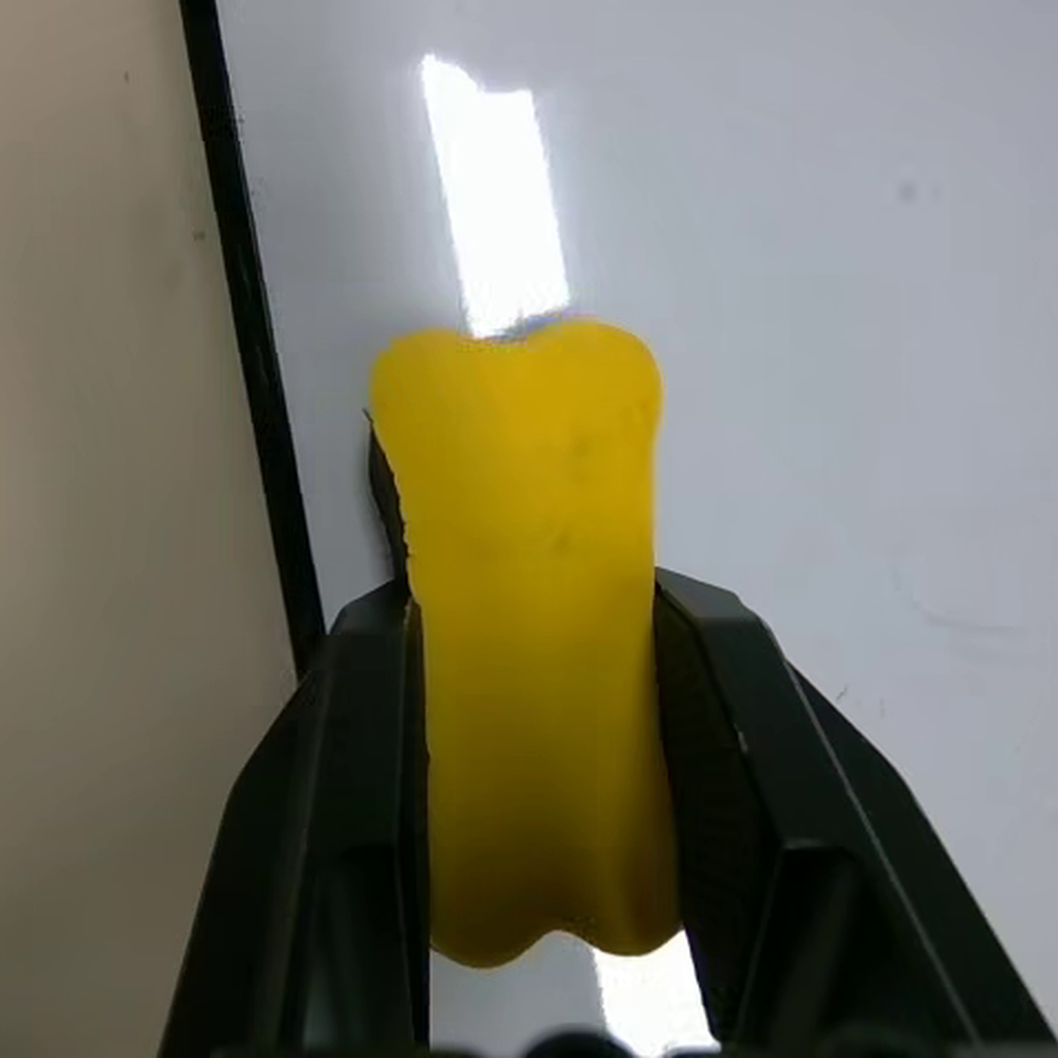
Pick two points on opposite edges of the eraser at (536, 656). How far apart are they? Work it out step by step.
Physical size ~ 5.8 cm
Edges: (512, 340), (557, 929)
Size in pixels = sqrt((557 - 512)**2 + (929 - 340)**2) = 591 px
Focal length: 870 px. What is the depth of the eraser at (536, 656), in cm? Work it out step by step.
Depth = focal length * physical size / size in pixels = 870 * 5.8 / 591 = 8.5 cm
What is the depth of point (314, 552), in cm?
10.1
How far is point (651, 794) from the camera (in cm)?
8.5
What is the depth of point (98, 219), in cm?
9.8
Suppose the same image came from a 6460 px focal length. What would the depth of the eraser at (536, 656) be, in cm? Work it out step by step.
Depth = focal length * physical size / size in pixels = 6460 * 5.8 / 591 = 63.4 cm
